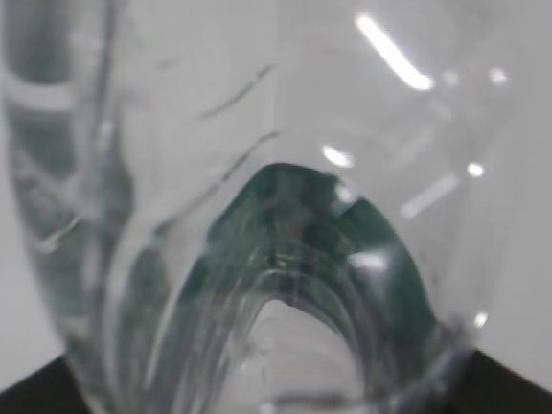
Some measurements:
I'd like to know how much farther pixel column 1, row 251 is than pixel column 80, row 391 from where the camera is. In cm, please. 22.9cm
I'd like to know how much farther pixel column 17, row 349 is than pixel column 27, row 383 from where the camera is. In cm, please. 26.6cm
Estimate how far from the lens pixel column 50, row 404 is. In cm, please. 6.6cm
